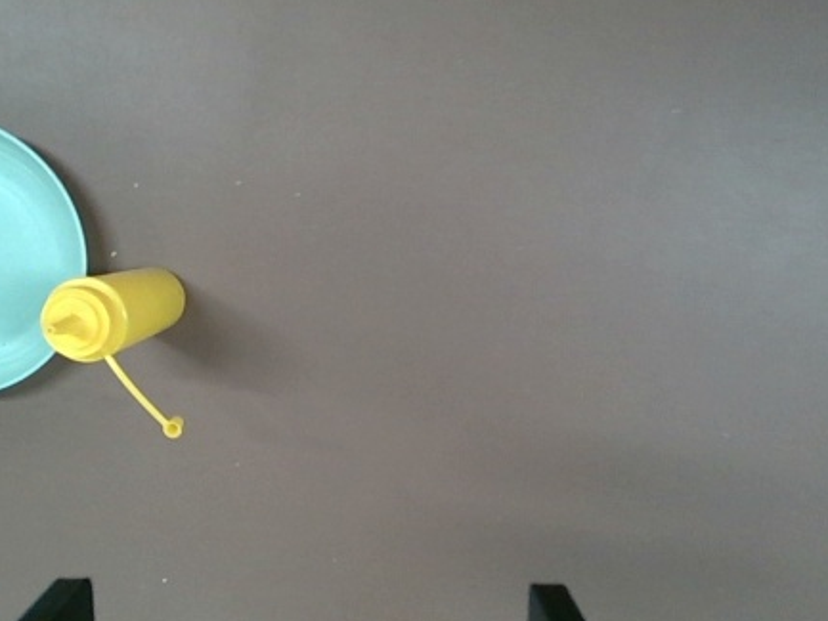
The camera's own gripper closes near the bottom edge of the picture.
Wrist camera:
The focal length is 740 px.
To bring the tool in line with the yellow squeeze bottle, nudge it left.
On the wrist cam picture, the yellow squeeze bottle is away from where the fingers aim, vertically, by 40 mm up.
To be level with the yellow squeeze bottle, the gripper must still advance 238 mm.
